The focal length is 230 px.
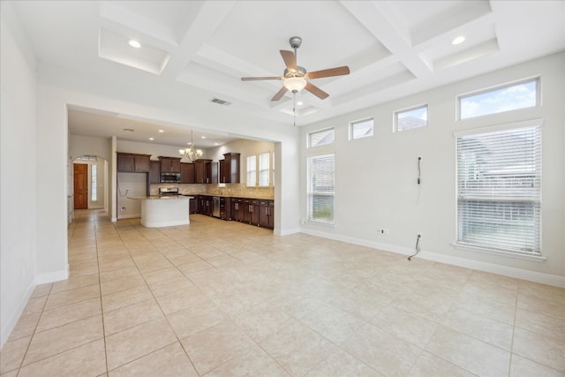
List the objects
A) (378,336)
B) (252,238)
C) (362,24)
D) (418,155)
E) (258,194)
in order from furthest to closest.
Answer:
(258,194)
(252,238)
(418,155)
(362,24)
(378,336)

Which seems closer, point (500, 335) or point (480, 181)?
point (500, 335)

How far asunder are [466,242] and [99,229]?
8.96m

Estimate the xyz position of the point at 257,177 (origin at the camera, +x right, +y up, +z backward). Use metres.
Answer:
(-0.92, 0.42, -8.55)

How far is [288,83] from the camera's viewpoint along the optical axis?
2838 mm

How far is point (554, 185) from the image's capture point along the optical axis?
10.1ft

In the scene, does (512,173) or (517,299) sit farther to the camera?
(512,173)

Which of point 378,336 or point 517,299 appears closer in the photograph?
point 378,336

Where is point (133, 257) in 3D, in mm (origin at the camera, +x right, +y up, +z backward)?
(-2710, -1255, -4242)

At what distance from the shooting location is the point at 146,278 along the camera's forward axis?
329cm

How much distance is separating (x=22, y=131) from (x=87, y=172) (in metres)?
12.7

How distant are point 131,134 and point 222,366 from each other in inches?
344

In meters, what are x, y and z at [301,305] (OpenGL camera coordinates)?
(0.21, -1.30, -2.57)

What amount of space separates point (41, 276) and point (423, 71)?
613cm

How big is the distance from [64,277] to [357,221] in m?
5.15

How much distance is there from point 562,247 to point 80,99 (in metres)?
6.88

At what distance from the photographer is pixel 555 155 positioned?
120 inches

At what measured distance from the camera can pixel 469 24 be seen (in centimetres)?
255

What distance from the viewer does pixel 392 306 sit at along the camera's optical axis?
8.36 ft

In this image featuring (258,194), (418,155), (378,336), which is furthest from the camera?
(258,194)

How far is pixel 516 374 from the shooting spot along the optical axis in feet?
5.41

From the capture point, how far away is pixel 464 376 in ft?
5.35

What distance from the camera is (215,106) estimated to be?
475cm
